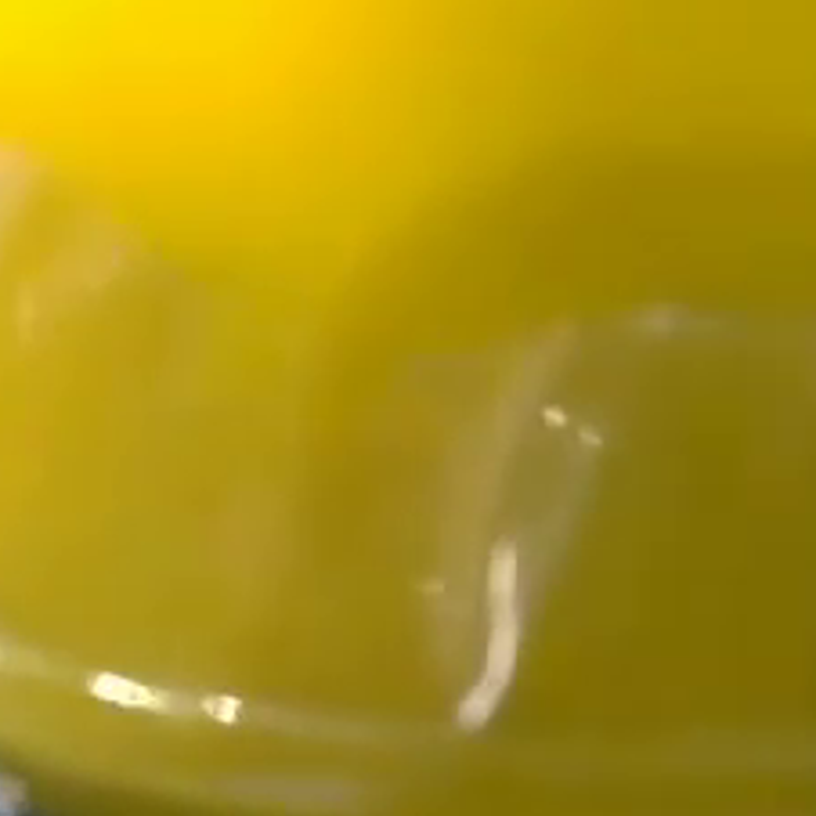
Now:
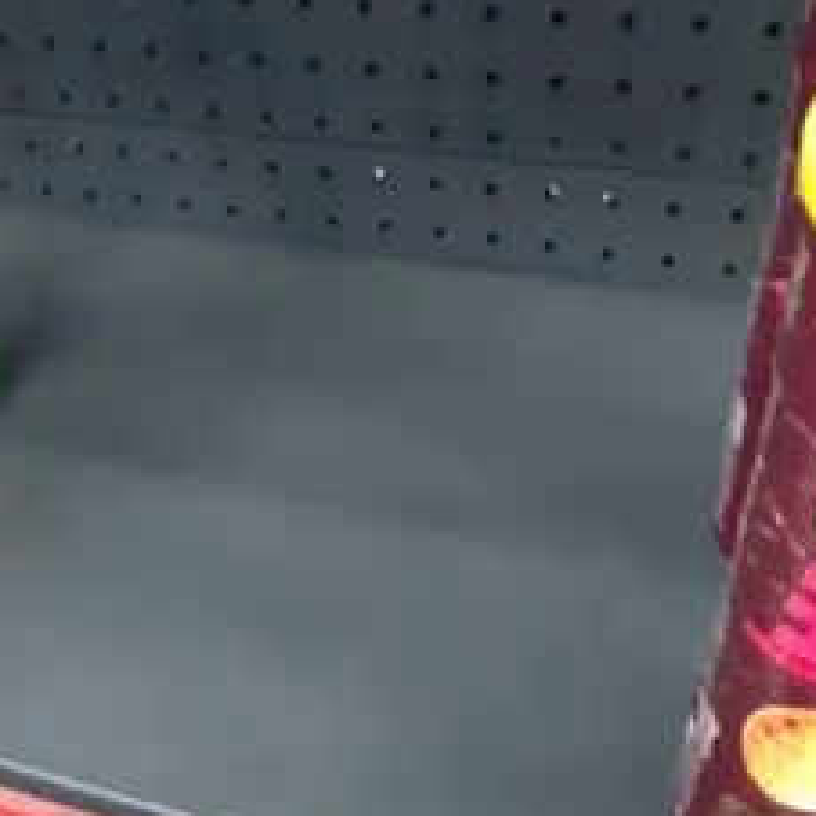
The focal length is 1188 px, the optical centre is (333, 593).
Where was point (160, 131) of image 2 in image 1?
out of view
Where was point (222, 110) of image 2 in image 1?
out of view
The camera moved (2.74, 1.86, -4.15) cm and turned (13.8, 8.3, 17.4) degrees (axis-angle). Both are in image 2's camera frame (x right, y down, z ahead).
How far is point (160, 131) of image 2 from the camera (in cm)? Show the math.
In image 1: out of view, so can't triangulate
Depth: about 52.2 cm
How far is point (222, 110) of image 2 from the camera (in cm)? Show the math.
In image 1: out of view, so can't triangulate
Depth: about 50.4 cm
